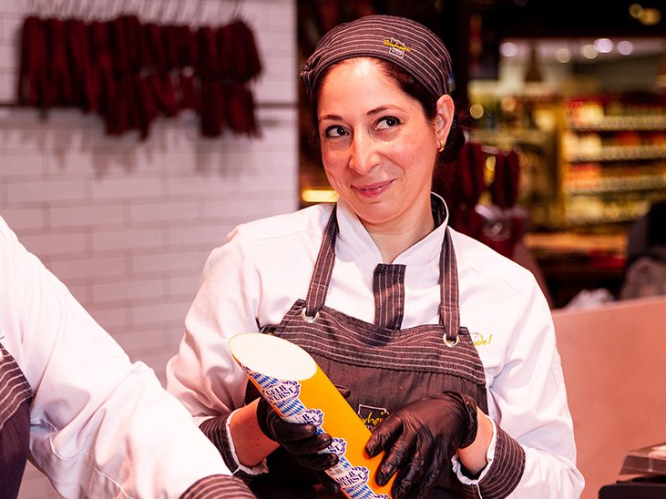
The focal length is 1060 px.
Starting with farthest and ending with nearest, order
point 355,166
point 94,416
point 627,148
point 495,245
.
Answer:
point 627,148, point 495,245, point 355,166, point 94,416

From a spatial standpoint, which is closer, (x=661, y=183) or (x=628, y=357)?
(x=628, y=357)

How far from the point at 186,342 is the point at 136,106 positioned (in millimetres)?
2609

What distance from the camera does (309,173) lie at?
5332mm

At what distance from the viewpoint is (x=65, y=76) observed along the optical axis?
165 inches

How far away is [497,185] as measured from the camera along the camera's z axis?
4.16 meters

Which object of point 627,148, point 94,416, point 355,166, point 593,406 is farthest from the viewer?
point 627,148

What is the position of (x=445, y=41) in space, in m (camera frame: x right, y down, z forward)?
(0.57, -1.07, 5.45)

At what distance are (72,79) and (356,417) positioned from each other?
308 centimetres

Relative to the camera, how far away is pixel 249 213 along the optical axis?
15.8ft

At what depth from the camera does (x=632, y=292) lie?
199 inches

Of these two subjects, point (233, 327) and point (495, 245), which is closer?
point (233, 327)

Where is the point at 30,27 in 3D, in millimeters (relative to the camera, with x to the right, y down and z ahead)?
(-1156, -848, 4093)

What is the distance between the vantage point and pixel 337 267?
1.91 meters

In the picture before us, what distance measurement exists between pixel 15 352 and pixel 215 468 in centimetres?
35

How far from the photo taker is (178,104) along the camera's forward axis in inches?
176

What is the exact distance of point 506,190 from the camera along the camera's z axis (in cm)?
417

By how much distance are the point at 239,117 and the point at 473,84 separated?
307 inches

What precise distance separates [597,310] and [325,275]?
1769 mm

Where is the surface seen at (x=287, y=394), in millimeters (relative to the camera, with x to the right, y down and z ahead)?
(-60, 191, 1395)

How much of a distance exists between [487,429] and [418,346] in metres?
0.18

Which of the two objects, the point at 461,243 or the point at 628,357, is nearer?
the point at 461,243

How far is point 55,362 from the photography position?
1474mm
